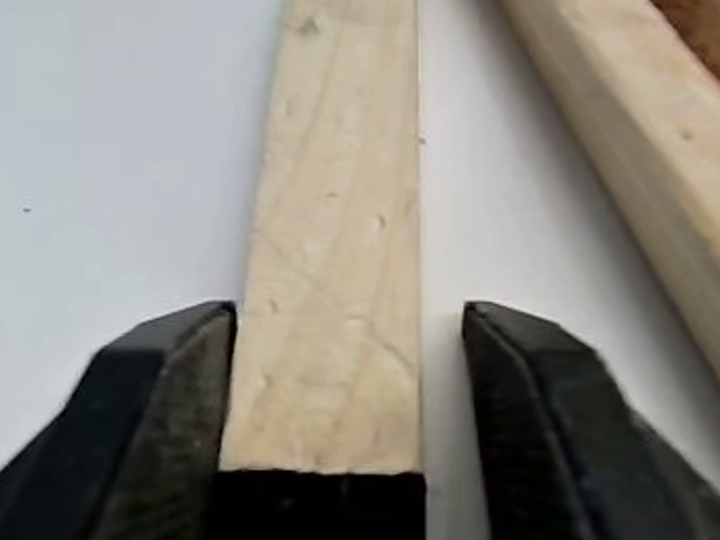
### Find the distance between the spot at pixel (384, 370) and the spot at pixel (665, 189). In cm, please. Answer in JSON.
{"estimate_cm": 4.6}

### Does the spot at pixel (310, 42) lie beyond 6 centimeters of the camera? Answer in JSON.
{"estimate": true}

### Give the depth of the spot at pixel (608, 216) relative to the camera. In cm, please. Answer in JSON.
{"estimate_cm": 10.8}

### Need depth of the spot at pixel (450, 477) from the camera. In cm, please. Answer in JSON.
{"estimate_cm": 9.5}

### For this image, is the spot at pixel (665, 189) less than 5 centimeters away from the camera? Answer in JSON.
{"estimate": false}

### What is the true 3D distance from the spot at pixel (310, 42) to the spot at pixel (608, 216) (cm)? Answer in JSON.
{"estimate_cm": 6.0}

